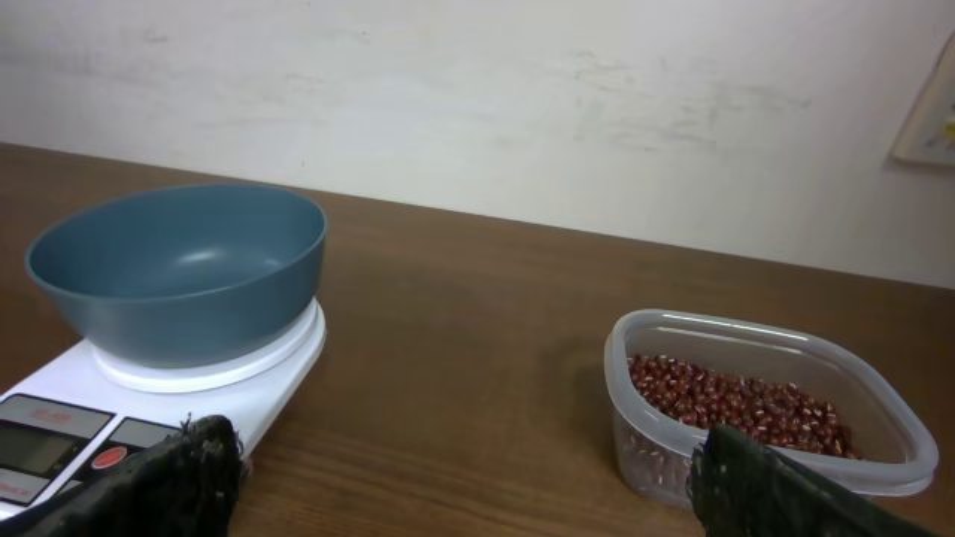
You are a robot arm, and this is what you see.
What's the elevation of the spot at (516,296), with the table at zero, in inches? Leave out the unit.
0.0
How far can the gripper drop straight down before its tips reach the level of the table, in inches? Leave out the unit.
6.8
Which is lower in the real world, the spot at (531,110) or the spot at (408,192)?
spot at (408,192)
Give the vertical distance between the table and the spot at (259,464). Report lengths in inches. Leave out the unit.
0.0
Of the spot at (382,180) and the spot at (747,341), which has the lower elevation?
spot at (382,180)
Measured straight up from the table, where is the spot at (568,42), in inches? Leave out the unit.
8.4
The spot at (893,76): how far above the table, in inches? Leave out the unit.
8.5
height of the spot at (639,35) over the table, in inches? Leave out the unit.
9.0
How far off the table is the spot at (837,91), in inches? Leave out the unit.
7.7
